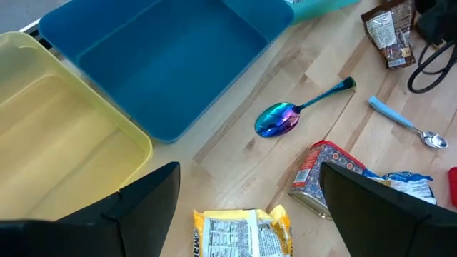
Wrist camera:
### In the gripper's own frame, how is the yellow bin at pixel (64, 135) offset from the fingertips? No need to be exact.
The gripper should go 20 cm to the left, 4 cm down and 15 cm forward.

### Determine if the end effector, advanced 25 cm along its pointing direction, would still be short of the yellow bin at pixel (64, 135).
No.

